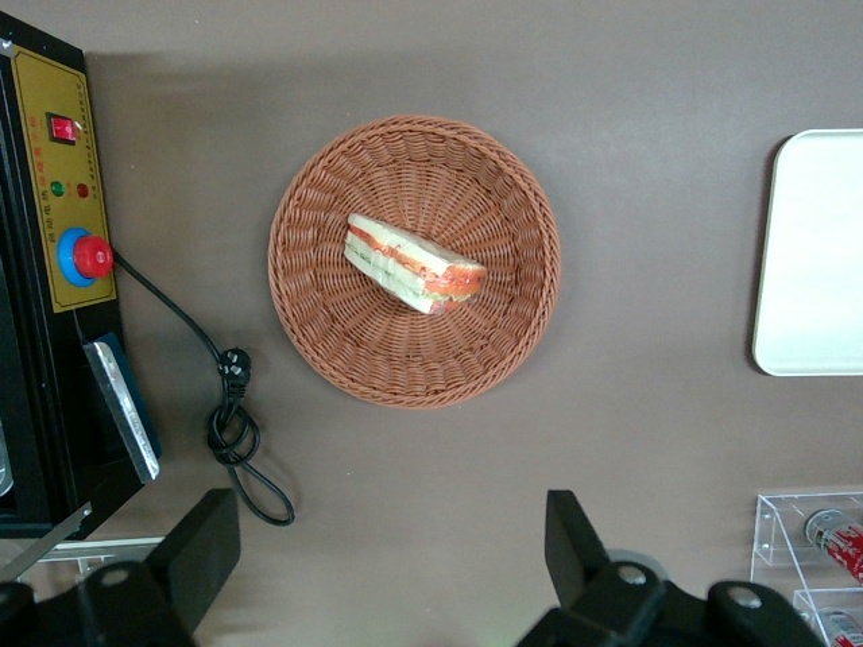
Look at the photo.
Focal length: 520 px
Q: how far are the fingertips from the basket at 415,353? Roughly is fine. 42 cm
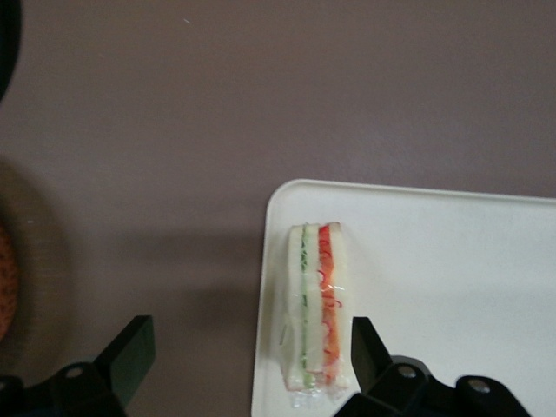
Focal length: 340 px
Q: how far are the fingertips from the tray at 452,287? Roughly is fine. 24 cm
